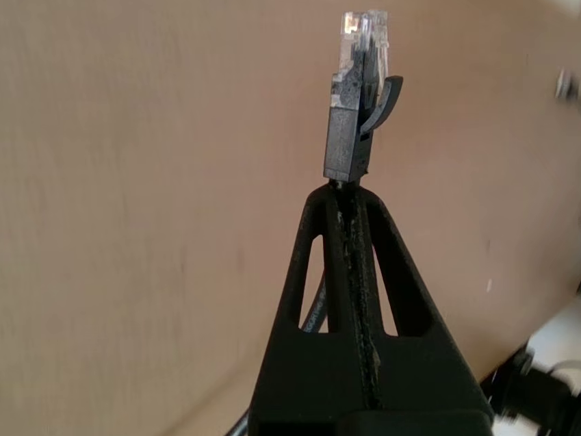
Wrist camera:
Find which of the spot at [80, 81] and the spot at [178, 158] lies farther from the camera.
the spot at [178, 158]
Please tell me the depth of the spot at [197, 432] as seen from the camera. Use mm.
221 mm
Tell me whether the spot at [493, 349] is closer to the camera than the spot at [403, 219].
no
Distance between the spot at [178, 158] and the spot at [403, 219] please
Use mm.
160 mm
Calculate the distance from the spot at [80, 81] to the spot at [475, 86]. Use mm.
236 mm
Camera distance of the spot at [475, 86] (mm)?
276 mm
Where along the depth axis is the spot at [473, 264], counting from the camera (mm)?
385 mm
